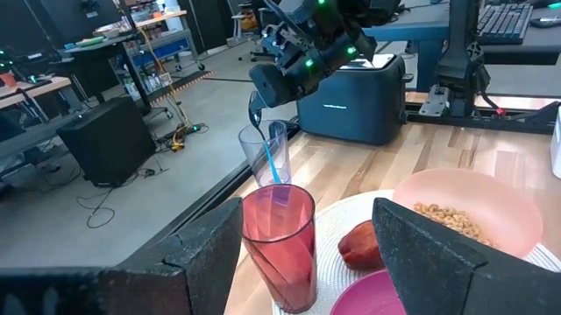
what's the side-to-side gap from the fingers to the peach bowl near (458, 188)
Give it in centimetres. -> right by 26.6
if the hand moves 10 cm straight ahead, does it still fall short of the peach bowl -> yes
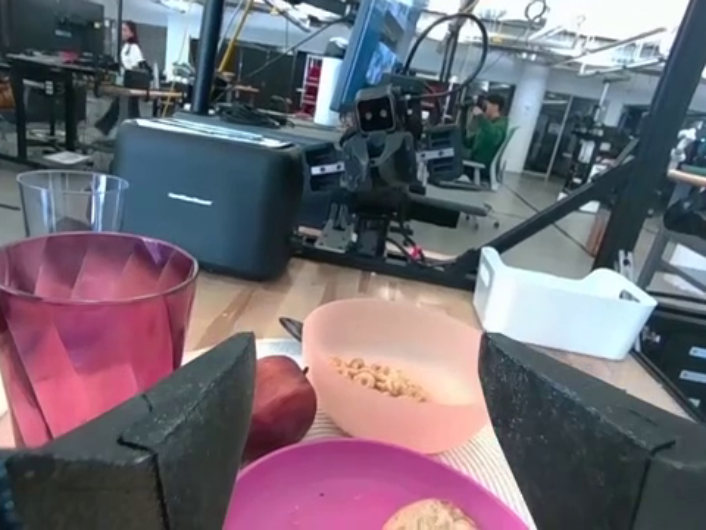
what's the side-to-side gap from the fingers to the pink tumbler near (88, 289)
Give it in centimetres. -> left by 13.6
if the hand moves 6 cm straight ahead, does it still fall short of the pink tumbler -> yes
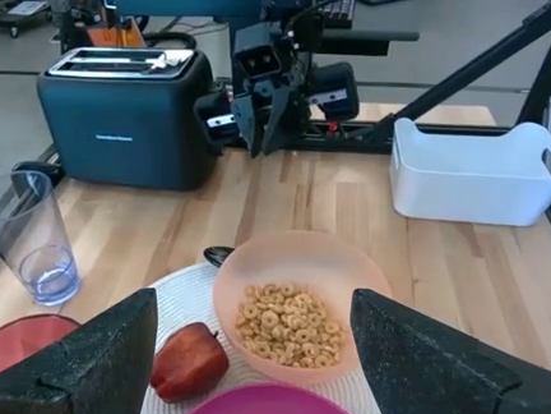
what's the side-to-side gap from the fingers to the peach bowl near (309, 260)
Give it in centimetres. -> right by 9.5
if the hand moves 40 cm straight ahead, does it still fall short of the fruit near (190, 368) -> no
